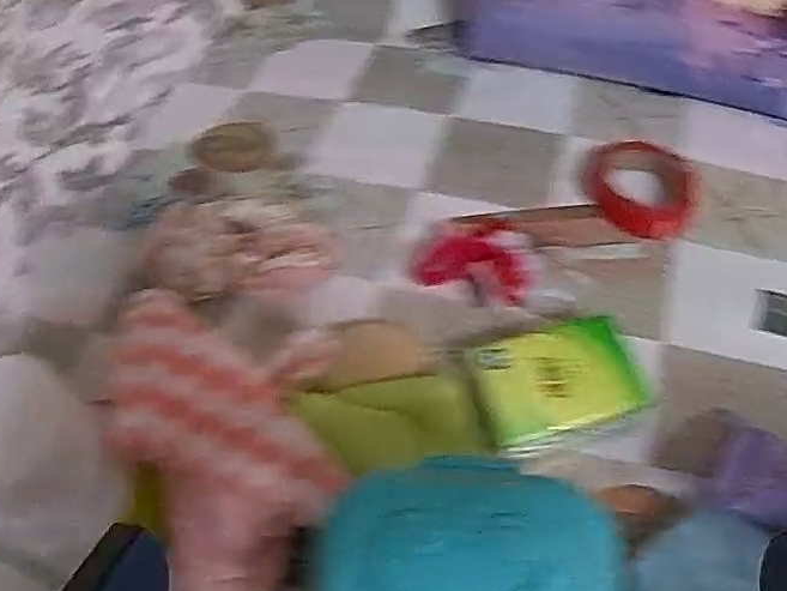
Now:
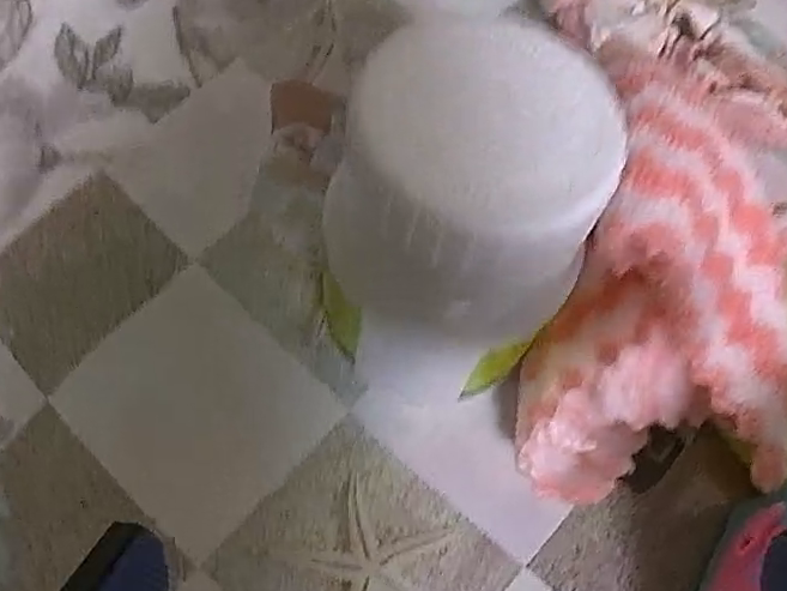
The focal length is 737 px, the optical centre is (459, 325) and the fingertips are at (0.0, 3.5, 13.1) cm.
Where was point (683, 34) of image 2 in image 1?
[235, 233]
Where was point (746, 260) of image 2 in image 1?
[238, 405]
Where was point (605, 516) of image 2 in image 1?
out of view
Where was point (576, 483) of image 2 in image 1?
out of view
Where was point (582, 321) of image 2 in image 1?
[169, 496]
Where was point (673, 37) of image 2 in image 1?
[225, 242]
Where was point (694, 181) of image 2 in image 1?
[151, 385]
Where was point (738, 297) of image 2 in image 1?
[243, 433]
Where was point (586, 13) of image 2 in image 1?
[162, 260]
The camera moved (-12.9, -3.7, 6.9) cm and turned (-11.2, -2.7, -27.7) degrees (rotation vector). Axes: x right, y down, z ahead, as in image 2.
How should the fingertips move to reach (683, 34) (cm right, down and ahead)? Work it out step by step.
Same point in image 1: (235, 233)
Lens distortion: too large to triangulate
Depth by eye ≈ 24.4 cm
Right of the camera ≈ 8.1 cm
Down from the camera ≈ -10.6 cm
From the fingertips = (right, down, depth) − fingertips = (8.1, -10.6, 24.4) − (0.0, 3.5, 13.1) = (8.1, -14.1, 11.3) cm
Between the fingers? no
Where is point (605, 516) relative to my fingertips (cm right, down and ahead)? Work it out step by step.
Same point in image 1: out of view, so can't triangulate
Depth by eye ≈ 20.6 cm
Right of the camera ≈ 4.2 cm
Down from the camera ≈ 5.5 cm
From the fingertips = (right, down, depth) − fingertips = (4.2, 5.5, 20.6) − (0.0, 3.5, 13.1) = (4.2, 2.0, 7.5) cm
Between the fingers? no
